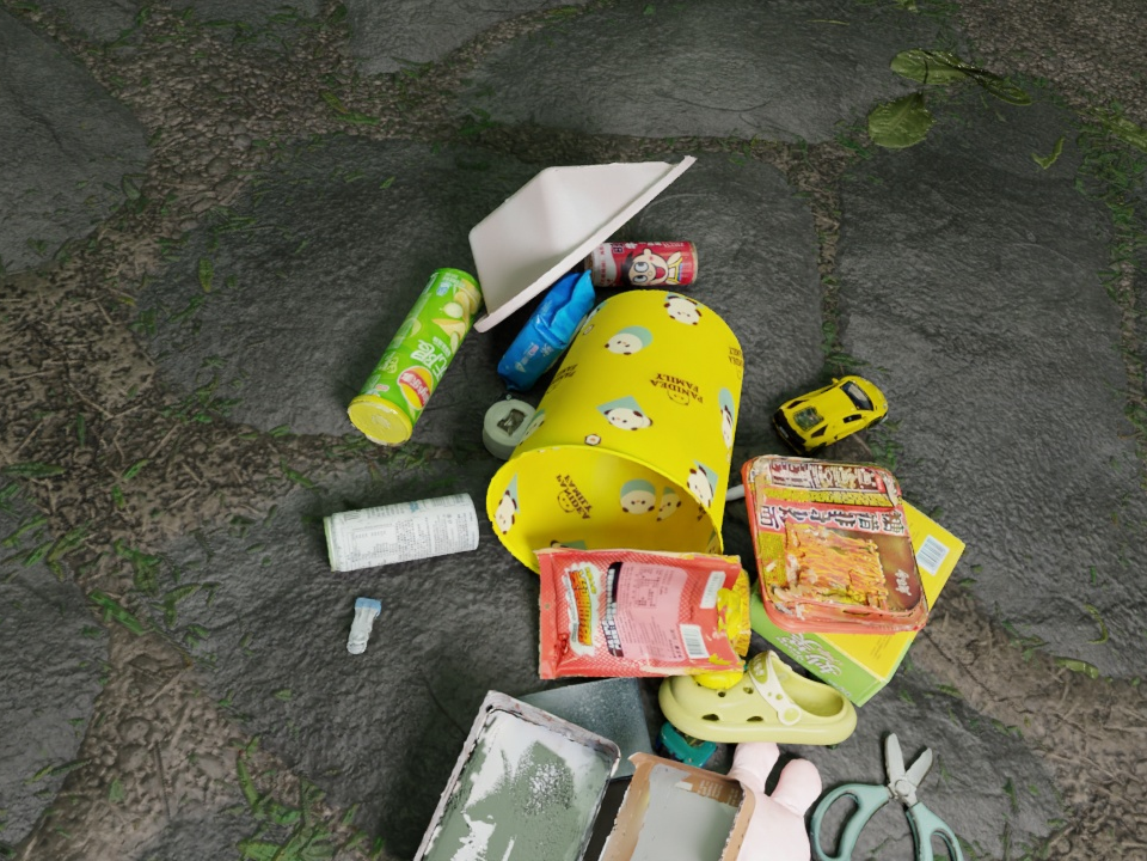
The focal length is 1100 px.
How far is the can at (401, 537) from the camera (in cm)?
109.2
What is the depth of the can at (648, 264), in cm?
135.5
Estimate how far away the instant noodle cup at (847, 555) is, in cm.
104.6
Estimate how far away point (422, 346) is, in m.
1.177
